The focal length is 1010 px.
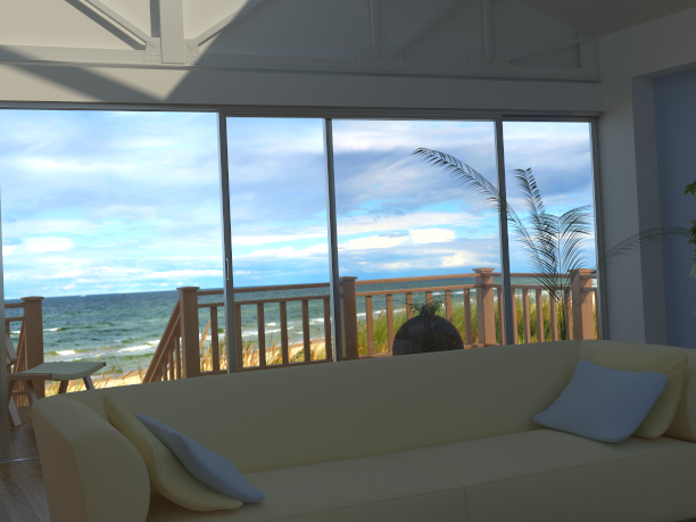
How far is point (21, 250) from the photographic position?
12051 millimetres

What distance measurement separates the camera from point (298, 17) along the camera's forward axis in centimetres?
643

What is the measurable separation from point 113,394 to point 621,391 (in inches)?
72.8

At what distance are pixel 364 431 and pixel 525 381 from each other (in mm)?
767

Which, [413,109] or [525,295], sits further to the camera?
[525,295]

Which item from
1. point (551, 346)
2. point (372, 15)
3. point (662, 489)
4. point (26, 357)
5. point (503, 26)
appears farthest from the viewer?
point (26, 357)

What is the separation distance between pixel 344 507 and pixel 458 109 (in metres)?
4.23

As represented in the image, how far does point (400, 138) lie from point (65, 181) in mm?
6700

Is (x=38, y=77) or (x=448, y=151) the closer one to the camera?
(x=38, y=77)

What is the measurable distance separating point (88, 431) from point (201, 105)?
3574 millimetres

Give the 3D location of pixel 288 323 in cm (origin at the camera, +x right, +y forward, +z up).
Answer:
(-37, 638, -39)

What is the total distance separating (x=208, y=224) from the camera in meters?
12.7

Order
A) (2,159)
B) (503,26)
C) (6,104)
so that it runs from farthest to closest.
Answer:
(2,159) > (503,26) > (6,104)

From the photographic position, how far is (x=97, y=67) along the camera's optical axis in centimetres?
581

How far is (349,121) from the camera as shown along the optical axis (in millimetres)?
6550

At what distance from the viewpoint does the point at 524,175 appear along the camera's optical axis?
6551 mm

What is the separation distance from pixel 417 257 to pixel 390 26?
5.13 ft

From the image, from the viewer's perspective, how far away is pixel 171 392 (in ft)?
12.0

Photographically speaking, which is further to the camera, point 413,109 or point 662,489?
point 413,109

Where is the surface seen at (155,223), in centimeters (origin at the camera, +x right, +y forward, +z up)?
(-239, 1258, 47)

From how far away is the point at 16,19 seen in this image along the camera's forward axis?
5.73 meters

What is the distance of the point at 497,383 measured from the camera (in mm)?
4110

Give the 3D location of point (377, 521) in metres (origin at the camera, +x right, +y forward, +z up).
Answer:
(0.09, 3.13, -0.80)
